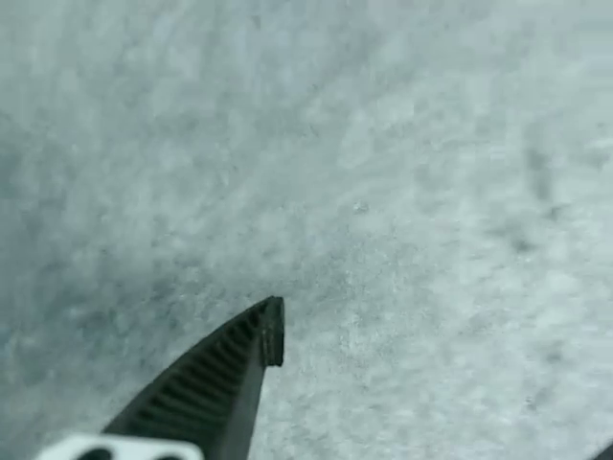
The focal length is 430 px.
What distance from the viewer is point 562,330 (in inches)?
7.44

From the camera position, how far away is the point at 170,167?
0.176 meters

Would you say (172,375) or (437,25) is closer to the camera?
(172,375)

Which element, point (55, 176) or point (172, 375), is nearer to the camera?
point (172, 375)

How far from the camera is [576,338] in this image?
19.0cm

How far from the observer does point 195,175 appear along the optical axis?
0.581 ft

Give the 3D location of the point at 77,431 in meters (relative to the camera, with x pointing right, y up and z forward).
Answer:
(-0.105, -0.088, 0.190)

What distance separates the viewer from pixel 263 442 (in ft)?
0.633

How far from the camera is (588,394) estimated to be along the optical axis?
7.58 inches

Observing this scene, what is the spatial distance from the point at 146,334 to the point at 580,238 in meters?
0.190

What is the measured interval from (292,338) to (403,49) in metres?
0.129

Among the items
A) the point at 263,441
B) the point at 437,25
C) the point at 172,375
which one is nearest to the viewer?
the point at 172,375

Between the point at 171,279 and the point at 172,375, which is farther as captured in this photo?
the point at 171,279

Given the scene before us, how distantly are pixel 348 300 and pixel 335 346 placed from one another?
2.1cm

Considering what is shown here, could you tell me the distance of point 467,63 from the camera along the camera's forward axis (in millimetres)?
175

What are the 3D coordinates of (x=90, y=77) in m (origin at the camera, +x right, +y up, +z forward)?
(-0.090, 0.061, 0.172)

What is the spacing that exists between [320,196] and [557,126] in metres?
0.102

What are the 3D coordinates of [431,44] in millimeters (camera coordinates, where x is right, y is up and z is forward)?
(46, 74, 173)

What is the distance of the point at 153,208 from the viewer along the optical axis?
178mm

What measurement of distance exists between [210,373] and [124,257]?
0.336 feet

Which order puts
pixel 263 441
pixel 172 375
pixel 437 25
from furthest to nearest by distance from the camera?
pixel 263 441, pixel 437 25, pixel 172 375

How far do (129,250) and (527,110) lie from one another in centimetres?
17.4

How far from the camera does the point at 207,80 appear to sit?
0.567ft
